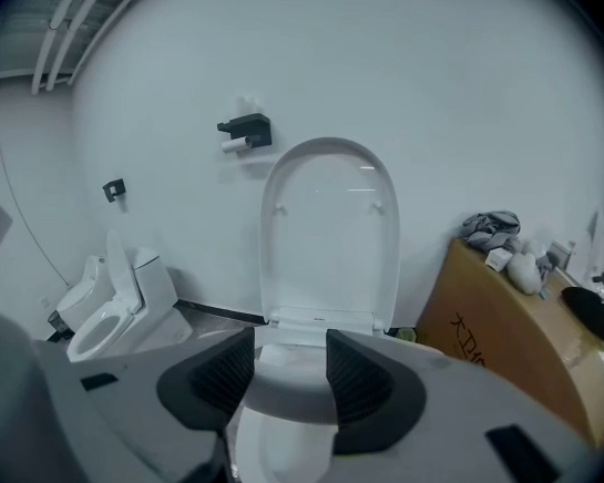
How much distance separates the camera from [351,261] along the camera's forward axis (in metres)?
0.469

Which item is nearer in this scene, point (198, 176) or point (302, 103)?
point (302, 103)

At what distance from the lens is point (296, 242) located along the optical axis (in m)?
0.483

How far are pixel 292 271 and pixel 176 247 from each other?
884mm

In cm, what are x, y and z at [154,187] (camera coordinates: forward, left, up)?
(77.2, 86.4, 33.1)

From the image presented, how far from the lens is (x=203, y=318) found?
110.1 cm

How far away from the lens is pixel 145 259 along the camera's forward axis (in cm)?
67.9

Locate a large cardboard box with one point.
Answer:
[521, 328]

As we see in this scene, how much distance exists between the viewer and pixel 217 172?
2.220 ft

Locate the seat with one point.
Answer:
(289, 384)

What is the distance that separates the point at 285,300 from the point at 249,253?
380 mm

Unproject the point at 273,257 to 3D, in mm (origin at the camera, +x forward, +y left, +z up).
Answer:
(499, 87, -48)

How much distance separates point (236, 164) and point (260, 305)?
0.792m

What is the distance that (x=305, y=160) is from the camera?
0.426 metres

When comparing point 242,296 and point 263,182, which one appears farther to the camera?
point 242,296

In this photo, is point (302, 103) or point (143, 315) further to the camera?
point (143, 315)

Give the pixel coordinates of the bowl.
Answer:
(270, 462)

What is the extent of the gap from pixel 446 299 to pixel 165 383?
2.909 ft

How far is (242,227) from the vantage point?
0.772 metres

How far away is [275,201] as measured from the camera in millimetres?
459
